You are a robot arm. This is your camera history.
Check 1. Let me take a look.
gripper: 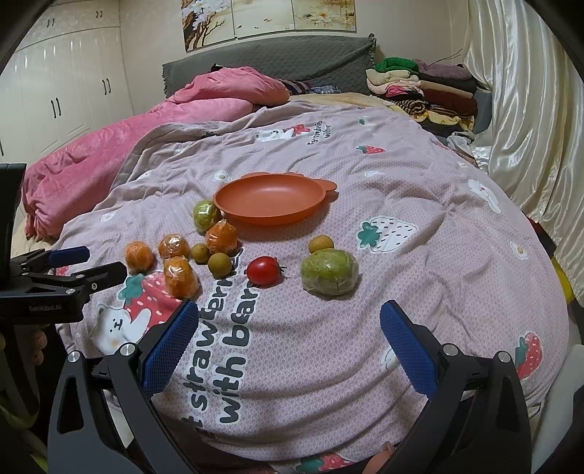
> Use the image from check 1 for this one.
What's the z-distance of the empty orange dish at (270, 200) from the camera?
317 millimeters
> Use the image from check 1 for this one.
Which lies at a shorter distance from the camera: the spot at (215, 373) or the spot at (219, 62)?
the spot at (215, 373)
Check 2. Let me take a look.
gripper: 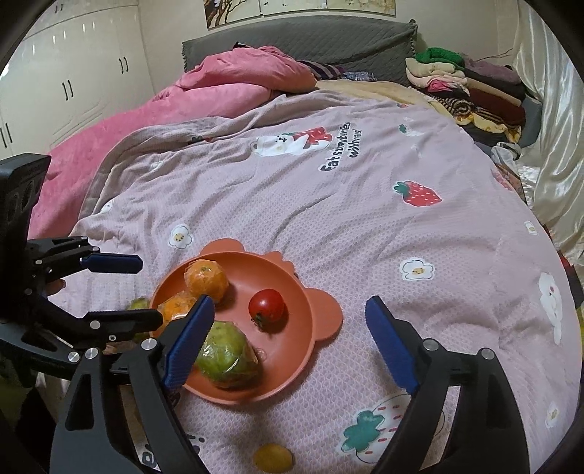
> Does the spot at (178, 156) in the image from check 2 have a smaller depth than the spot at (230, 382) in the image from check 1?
no
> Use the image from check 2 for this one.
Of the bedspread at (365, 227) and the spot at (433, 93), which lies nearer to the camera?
the bedspread at (365, 227)
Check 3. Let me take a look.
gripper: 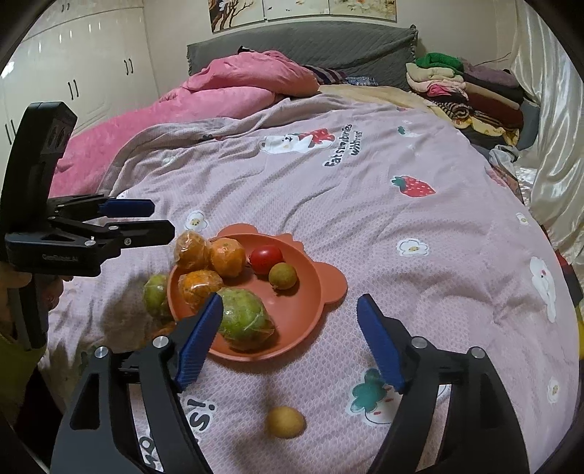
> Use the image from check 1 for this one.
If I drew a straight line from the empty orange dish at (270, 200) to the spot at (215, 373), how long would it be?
236 millimeters
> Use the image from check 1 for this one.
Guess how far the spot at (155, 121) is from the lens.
506 millimeters
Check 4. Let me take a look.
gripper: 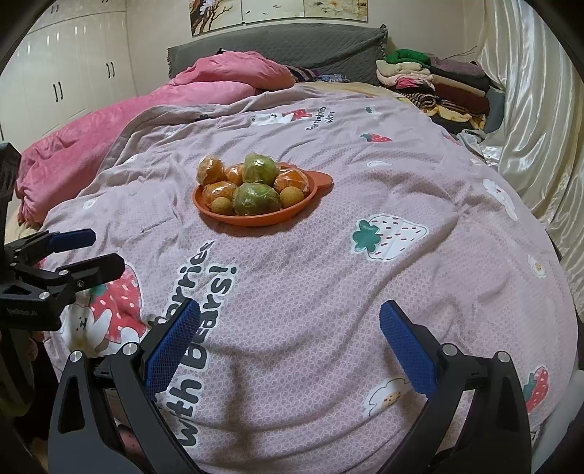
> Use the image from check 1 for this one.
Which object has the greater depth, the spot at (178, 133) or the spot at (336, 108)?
the spot at (336, 108)
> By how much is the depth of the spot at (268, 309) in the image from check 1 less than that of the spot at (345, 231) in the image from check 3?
48 millimeters
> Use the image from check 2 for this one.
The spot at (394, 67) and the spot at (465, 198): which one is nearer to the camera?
the spot at (465, 198)
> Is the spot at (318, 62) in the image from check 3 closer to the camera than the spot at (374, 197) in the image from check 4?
no
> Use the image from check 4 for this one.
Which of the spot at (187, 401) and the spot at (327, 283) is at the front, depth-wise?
the spot at (187, 401)
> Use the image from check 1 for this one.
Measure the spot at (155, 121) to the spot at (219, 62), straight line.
1710 millimeters
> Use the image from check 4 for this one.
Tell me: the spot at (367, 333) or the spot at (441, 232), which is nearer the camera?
the spot at (367, 333)
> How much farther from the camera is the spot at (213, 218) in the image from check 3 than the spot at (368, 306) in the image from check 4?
133 millimeters
